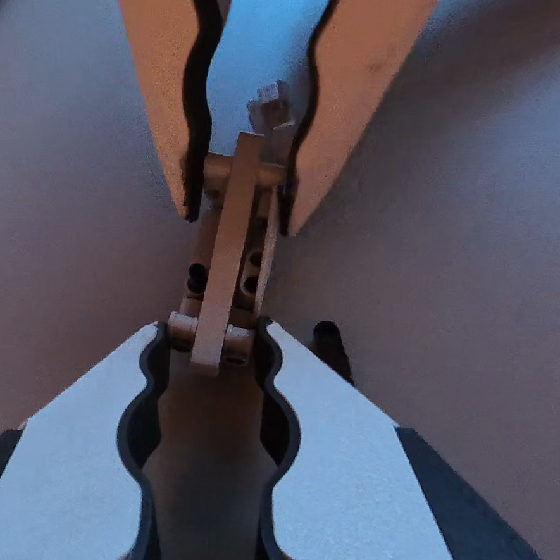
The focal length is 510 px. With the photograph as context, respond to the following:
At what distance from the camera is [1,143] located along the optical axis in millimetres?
209

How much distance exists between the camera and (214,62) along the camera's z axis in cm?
20.9

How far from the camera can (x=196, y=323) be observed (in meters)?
0.137

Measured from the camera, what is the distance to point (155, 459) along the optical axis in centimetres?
14.1

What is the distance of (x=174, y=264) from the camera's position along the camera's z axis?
0.171 m

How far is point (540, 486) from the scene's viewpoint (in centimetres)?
12.7

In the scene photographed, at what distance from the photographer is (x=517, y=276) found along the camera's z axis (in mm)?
154

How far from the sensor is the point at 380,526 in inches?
2.84

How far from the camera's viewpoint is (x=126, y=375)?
0.342ft

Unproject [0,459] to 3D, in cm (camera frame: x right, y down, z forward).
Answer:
(-4.8, 3.1, 7.8)
